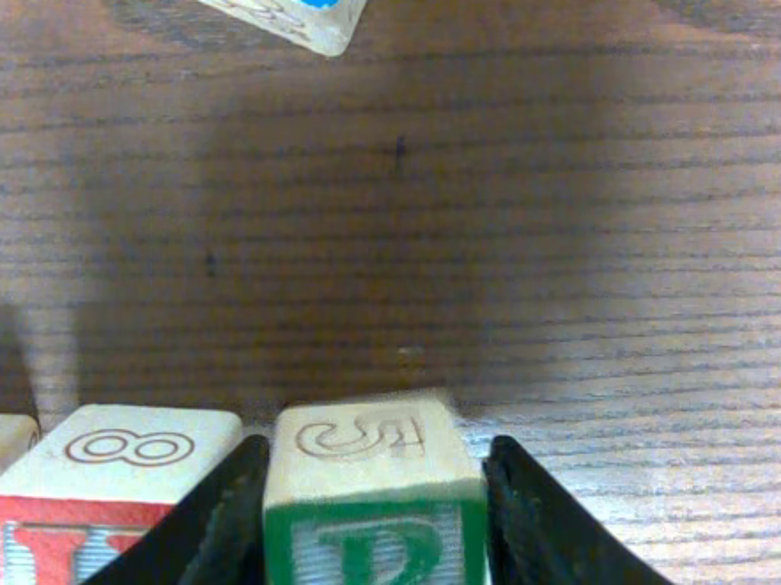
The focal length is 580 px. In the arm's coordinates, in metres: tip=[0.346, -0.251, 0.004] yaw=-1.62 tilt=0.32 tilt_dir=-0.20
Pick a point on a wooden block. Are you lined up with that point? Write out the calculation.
Wooden block: at (374, 506)
Where the gripper would land: (366, 470)
Offset right in the picture ≈ 0.000 m
Offset up in the picture ≈ 0.007 m, after correcting for the viewing angle (in raw pixels, the point is below the landing spot)
Picture right, in the arm's axes = (cos(yaw), sin(yaw)) = (cos(-1.62), sin(-1.62)) = (-0.049, -0.999)
Picture up, in the arm's axes = (-sin(yaw), cos(yaw)) = (0.999, -0.049)
Move = offset right * picture right + offset up * picture up = 0.000 * (-0.049, -0.999) + 0.007 * (0.999, -0.049) = (0.007, 0.000) m
New position = tip + move = (0.346, -0.251) + (0.007, 0.000) = (0.353, -0.251) m
Distance to move = sqrt(0.007^2 + 0.000^2) = 0.007 m
Lined up (within 0.02 m)? 0.007 < 0.02, so yes
